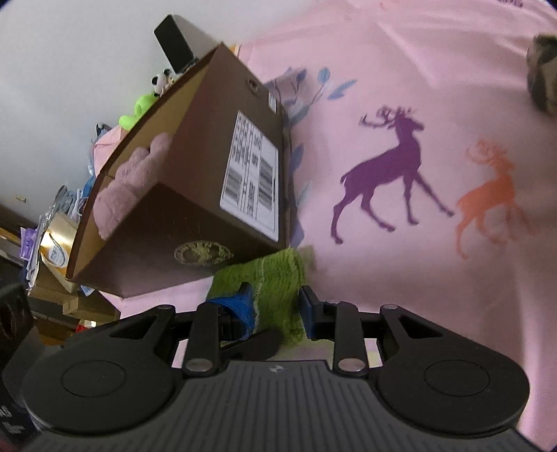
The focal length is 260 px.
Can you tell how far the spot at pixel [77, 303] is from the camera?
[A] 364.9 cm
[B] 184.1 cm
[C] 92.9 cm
[C]
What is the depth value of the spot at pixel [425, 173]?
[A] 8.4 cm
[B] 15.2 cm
[B]
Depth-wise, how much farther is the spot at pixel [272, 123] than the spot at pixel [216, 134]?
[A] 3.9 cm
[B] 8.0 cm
[B]
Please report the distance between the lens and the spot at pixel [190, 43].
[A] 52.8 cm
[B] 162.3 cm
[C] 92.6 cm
[A]
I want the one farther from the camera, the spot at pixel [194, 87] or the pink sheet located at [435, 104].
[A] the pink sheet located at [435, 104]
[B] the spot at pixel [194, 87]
[B]
